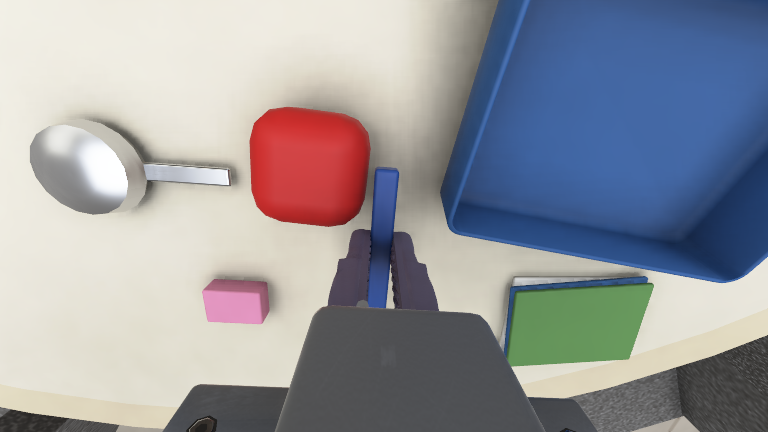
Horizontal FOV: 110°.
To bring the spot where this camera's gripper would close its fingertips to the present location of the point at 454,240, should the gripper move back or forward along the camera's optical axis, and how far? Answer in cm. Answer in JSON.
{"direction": "forward", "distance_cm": 4.4}

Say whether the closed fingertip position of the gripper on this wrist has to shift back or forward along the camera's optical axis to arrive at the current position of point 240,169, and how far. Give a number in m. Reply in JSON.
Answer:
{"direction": "forward", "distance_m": 0.021}

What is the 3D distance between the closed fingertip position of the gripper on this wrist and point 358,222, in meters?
0.042

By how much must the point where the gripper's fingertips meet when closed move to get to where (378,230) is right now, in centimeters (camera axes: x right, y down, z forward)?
(-0.1, -0.8, -1.4)

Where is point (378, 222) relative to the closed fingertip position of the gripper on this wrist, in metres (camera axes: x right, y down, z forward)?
(-0.001, -0.013, -0.015)

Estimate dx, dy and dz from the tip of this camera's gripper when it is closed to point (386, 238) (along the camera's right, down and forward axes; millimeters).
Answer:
(3, -4, -12)

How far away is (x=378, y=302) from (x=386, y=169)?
8.4cm

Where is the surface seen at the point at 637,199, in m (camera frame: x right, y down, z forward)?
(0.172, -0.011, 0.185)

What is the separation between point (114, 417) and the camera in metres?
0.277

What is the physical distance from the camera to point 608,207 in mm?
190

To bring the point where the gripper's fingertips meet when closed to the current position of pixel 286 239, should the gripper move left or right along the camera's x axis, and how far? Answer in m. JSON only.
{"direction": "left", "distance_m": 0.072}

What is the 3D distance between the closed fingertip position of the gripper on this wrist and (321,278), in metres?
0.080

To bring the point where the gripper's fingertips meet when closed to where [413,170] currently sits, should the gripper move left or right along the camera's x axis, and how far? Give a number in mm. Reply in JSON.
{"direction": "right", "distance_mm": 23}

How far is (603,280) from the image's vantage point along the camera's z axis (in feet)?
0.719

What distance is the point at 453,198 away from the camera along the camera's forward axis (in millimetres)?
152

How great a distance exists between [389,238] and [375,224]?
0.039 feet

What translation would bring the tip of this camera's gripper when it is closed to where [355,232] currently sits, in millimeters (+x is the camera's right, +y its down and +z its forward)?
(-14, -7, -10)

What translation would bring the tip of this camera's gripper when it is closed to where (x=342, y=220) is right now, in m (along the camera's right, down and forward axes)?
(-0.020, -0.014, -0.021)

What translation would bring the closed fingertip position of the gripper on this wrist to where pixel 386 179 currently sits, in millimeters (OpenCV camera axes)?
(3, -36, -24)
